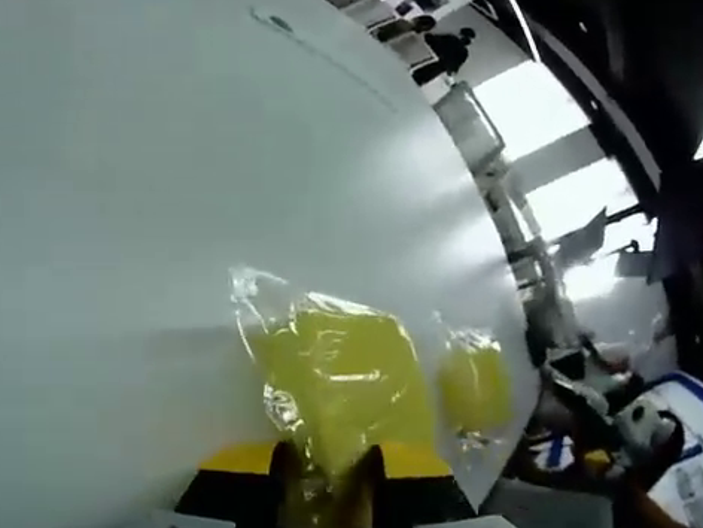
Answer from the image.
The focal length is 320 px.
Is the rounder sample at pixel column 474, row 381 at a shallower depth than the squarish block at pixel column 337, row 372? Reply YES or NO.
NO.
closer to camera: the spot at column 75, row 148 or the spot at column 565, row 142?
spot at column 75, row 148
Work out whether the spot at column 487, row 225 or the spot at column 480, row 404 is the more distant one.
spot at column 487, row 225
